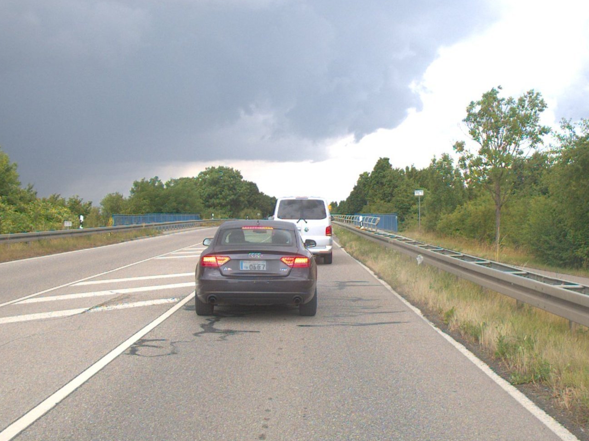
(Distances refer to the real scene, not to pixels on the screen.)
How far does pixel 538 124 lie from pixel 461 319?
20.4 metres

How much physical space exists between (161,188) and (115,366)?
70759 millimetres

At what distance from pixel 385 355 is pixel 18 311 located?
635 centimetres

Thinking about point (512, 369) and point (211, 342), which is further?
point (211, 342)

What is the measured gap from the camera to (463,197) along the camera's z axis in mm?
43836

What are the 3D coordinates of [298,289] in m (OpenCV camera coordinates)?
(0.05, 0.91, 10.21)

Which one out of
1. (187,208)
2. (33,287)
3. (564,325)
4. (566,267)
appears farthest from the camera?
(187,208)

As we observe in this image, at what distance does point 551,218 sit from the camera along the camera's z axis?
69.5 ft

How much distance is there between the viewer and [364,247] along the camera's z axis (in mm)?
27086

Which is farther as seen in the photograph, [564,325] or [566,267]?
[566,267]

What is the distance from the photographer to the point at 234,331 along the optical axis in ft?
31.4

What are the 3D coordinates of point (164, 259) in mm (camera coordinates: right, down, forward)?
(-4248, 1227, 24115)

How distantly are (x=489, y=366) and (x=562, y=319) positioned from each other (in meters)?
1.58

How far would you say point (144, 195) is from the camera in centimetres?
7506

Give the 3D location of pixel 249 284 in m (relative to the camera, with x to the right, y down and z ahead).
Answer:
(-0.62, 0.84, 10.09)

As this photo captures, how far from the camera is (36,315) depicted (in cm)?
1098

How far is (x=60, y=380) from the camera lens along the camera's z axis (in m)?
6.74

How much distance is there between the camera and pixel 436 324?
10281 millimetres

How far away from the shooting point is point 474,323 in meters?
9.00

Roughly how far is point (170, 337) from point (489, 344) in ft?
12.7

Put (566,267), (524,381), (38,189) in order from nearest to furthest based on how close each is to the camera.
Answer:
(524,381) → (566,267) → (38,189)

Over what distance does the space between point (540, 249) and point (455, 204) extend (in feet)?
67.9

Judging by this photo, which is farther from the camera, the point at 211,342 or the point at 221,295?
the point at 221,295
